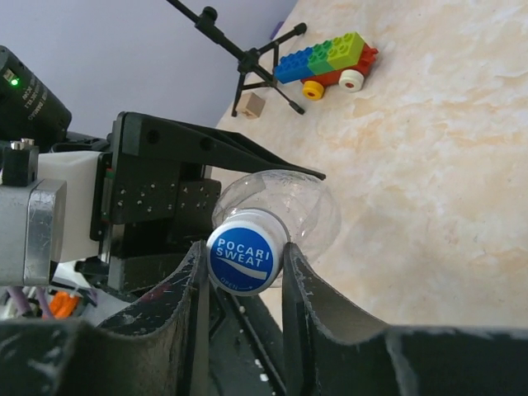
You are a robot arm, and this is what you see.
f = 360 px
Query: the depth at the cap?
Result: 5.1 in.
